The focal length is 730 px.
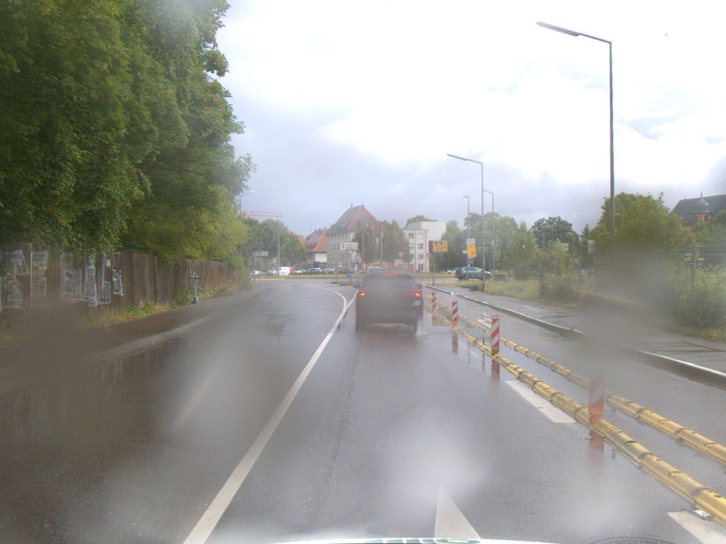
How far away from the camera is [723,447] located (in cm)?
653

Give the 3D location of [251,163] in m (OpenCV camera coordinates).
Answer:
(-3.39, -3.13, 22.32)

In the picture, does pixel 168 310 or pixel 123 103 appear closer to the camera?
pixel 123 103

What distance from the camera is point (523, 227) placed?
74107mm

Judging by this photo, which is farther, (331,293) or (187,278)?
(187,278)

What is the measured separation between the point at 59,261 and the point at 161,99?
572cm

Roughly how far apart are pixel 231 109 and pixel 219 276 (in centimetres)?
2683

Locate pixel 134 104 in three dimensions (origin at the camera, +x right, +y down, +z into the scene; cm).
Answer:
(-417, -293, 1349)

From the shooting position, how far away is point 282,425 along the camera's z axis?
7751 millimetres

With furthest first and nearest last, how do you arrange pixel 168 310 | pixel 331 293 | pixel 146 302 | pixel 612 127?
pixel 168 310, pixel 146 302, pixel 612 127, pixel 331 293

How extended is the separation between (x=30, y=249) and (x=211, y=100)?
23.3 feet

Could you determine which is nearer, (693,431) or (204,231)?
(693,431)

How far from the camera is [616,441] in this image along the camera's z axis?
23.8 ft

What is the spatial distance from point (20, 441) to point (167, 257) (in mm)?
14208

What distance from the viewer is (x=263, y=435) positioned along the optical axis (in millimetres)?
7262

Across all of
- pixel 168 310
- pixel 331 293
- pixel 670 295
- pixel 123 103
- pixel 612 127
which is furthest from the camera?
pixel 168 310

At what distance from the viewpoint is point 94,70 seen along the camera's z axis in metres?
9.86

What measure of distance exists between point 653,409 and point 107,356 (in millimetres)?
9707

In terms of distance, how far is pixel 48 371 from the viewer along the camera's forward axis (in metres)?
11.5

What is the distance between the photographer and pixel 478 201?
5106 centimetres

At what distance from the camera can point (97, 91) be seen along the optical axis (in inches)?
400

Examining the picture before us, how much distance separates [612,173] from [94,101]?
16.7 metres

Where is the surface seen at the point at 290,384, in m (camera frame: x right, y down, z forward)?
(-1.04, 1.54, 10.58)
